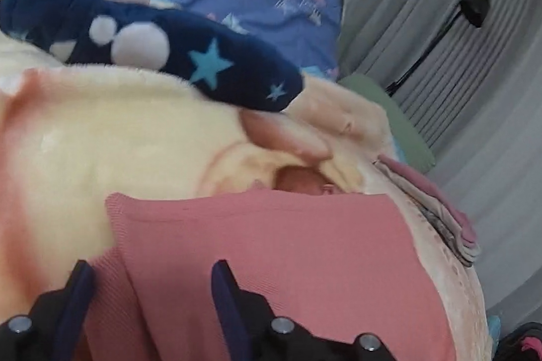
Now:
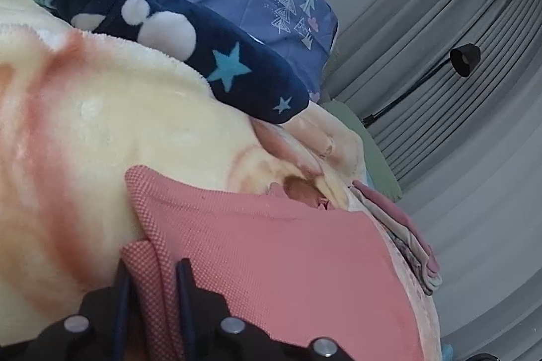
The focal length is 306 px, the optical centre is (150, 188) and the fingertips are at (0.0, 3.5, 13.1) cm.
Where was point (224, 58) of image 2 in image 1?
[203, 57]
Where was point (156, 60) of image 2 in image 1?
[121, 77]
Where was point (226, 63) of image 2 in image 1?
[206, 61]
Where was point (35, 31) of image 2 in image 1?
out of view
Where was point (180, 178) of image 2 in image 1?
[148, 194]
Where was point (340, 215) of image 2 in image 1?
[344, 198]
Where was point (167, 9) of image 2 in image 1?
[135, 20]
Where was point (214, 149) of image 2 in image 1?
[186, 155]
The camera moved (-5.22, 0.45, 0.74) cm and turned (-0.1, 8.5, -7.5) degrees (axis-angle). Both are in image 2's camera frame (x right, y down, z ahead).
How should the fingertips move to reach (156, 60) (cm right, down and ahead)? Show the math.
In image 1: (121, 77)
Lens distortion: small
Corrected for the turn = (121, 77) rotated by (0.1, -8.5, 7.5) degrees = (90, 68)
Shift in x = 90 - 156 = -66 px
Pixels from centre = 90 - 150 = -60 px
Depth = (focal length × move right - pixels from centre × move ahead) / shift = (306 × (-5.22) - (-60) × 0.74) / (-66) = (-1597.32 - (-44.4)) / (-66) = -1552.92 / (-66) = 23.5 cm
Right of the camera ≈ 0.5 cm
Down from the camera ≈ -10.6 cm
Offset = (right, down, depth) - fingertips = (0.5, -10.6, 23.5) - (0.0, 3.5, 13.1) = (0.5, -14.1, 10.4) cm
Would closing now pinch that exact spot? no
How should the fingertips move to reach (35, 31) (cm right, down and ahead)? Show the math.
In image 1: out of view, so can't triangulate
Estimated depth ≈ 14.9 cm
Right of the camera ≈ -6.6 cm
Down from the camera ≈ -9.0 cm
Offset = (right, down, depth) - fingertips = (-6.6, -9.0, 14.9) - (0.0, 3.5, 13.1) = (-6.6, -12.5, 1.8) cm
Would closing now pinch that exact spot? no
